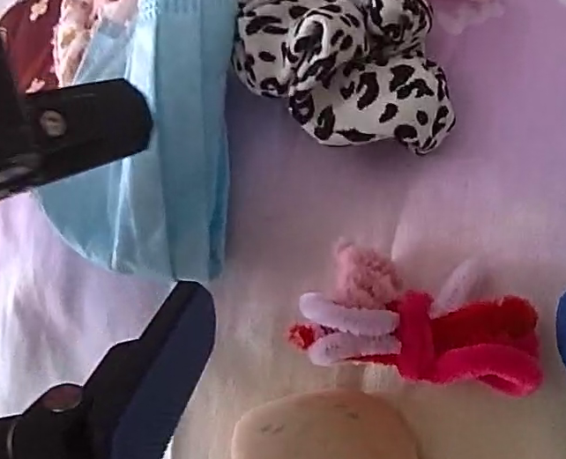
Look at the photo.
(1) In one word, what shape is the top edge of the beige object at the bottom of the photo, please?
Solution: Curved
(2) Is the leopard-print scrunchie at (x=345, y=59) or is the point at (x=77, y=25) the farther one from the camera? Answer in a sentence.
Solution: I'd go with the point at (x=77, y=25).
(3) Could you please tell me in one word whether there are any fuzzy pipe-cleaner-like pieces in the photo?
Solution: Yes
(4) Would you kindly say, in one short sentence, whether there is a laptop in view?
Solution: No, there is no laptop in view.
